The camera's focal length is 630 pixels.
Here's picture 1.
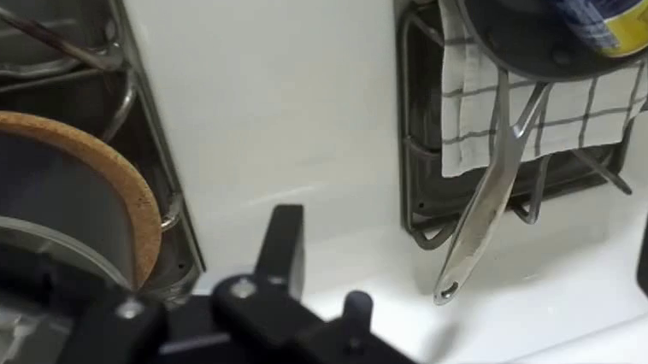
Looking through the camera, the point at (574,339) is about 0.644 meters away.
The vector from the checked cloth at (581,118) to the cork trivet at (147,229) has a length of 0.323 meters.
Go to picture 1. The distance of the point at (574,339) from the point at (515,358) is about 0.069 meters.
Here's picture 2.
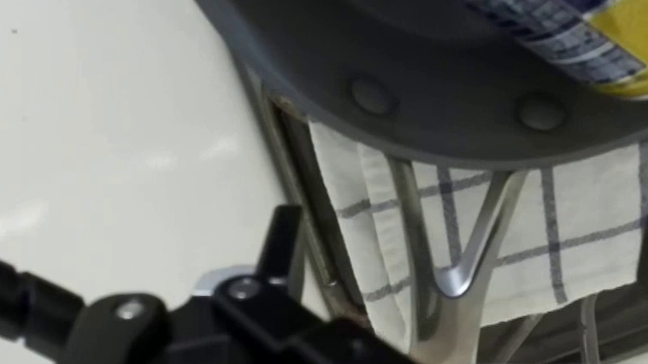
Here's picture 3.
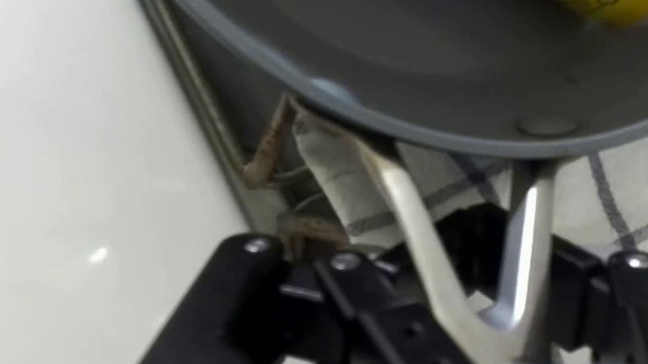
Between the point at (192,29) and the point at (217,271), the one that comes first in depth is the point at (217,271).
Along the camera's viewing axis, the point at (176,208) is 0.202 meters out.
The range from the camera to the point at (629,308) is 0.099 meters.
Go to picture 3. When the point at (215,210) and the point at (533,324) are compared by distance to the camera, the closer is the point at (533,324).
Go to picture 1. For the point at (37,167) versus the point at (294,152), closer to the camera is the point at (37,167).
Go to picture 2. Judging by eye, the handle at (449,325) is 0.188 meters from the camera.
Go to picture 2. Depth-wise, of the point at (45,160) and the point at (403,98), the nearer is the point at (403,98).
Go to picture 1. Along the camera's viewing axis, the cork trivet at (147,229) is 0.409 meters out.
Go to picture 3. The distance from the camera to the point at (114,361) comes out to 0.195 meters.
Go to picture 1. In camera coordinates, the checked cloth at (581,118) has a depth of 0.465 meters.
